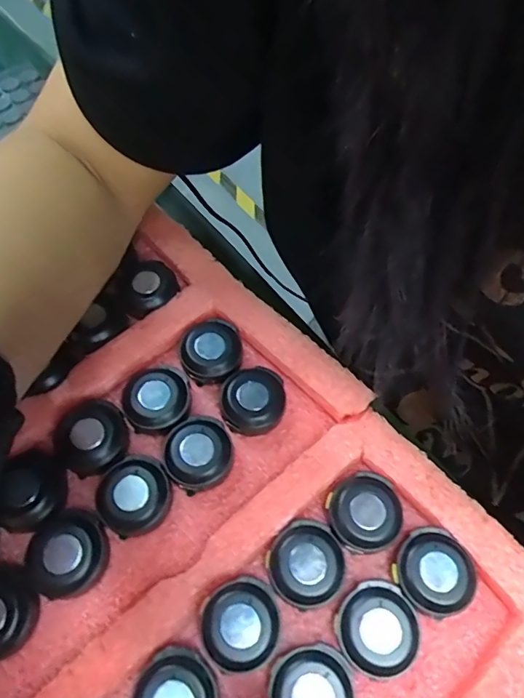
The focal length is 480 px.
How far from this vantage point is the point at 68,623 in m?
0.181

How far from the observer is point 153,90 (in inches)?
7.39

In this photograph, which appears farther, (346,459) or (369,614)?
(346,459)

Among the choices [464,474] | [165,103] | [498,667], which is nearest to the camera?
[498,667]

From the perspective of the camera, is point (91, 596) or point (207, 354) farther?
point (207, 354)

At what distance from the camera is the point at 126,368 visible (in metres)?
0.222

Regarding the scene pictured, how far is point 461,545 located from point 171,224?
20.2 centimetres

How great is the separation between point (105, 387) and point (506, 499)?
0.220 metres

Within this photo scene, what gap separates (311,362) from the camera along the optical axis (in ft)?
0.719

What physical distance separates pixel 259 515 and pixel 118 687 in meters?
0.074

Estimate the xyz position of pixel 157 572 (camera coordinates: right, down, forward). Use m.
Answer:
(-0.041, 0.088, 0.190)

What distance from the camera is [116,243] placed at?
0.740 ft

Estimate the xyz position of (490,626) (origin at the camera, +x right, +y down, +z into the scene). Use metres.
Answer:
(0.086, 0.104, 0.182)

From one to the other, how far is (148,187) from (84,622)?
18.5cm

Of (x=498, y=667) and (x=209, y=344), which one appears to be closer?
(x=498, y=667)

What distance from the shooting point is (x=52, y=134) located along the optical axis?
20.3 cm

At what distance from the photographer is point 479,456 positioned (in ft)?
0.854

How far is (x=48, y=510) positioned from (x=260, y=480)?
0.086 metres

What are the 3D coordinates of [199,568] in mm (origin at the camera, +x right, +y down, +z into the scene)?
(-24, 82, 181)

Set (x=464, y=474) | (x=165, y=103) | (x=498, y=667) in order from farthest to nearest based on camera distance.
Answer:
1. (x=464, y=474)
2. (x=165, y=103)
3. (x=498, y=667)

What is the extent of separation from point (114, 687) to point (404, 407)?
0.180 metres

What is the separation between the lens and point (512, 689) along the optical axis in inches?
6.51

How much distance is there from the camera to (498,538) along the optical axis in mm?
188
